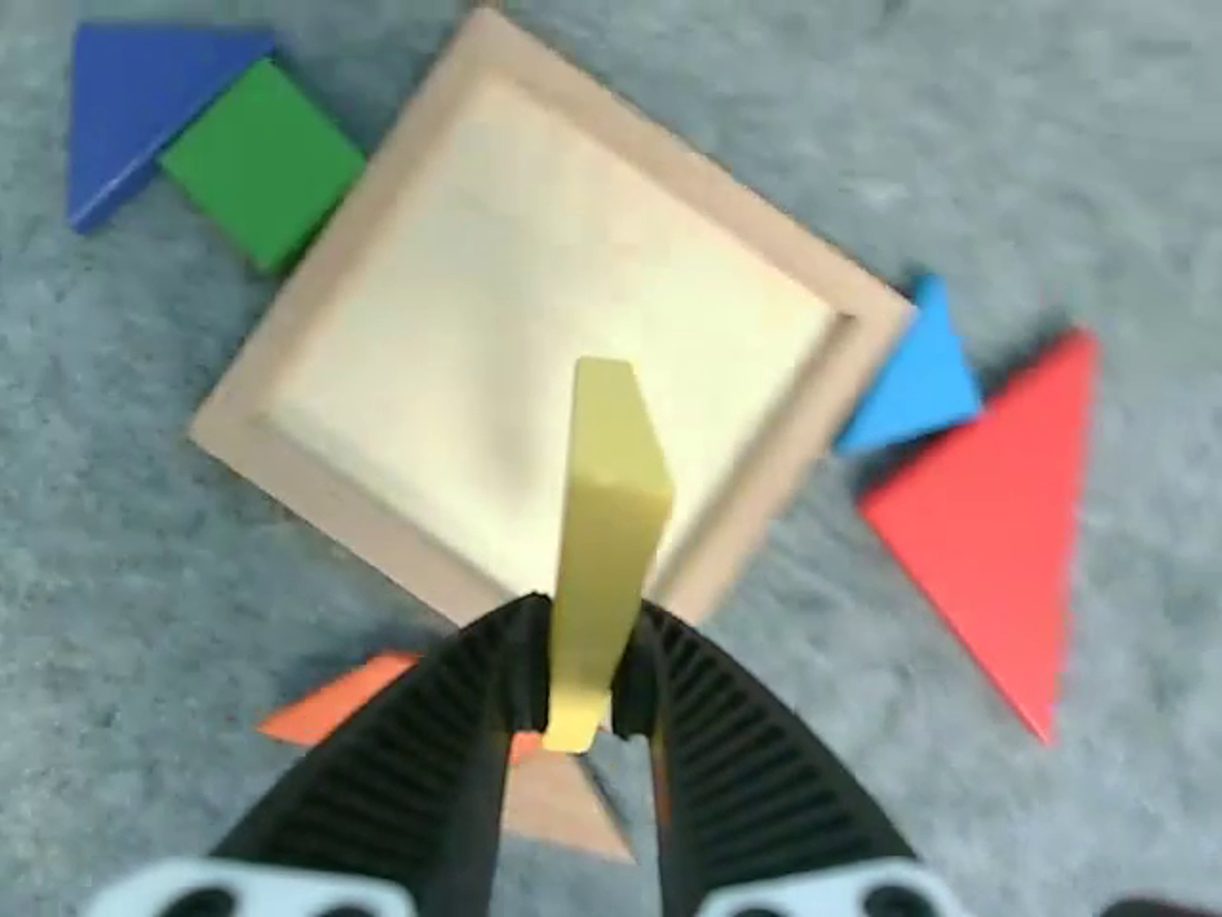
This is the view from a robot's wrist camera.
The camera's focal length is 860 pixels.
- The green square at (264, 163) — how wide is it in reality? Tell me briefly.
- I'd put it at 0.035 m.
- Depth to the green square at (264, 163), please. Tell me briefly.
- That's 0.198 m.
